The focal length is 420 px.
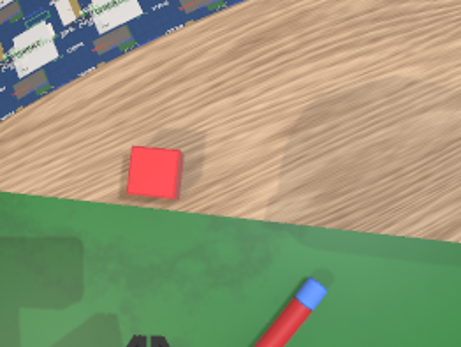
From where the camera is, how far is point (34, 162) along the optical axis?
21.9 cm

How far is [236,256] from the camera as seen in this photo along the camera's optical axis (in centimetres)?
21.6

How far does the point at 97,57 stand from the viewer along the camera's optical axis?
87.0 centimetres

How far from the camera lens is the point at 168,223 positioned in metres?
0.217

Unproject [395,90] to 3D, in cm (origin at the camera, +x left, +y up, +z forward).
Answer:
(-9.5, 4.8, 22.5)

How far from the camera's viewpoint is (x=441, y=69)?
0.744 ft

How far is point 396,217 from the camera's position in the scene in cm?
22.0

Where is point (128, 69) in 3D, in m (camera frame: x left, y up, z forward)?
(0.055, 0.059, 0.224)

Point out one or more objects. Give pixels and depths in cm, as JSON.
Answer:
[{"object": "cube", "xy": [156, 171], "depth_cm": 19.6}]

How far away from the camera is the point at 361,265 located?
0.217 m

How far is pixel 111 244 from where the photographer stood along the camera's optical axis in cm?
21.6
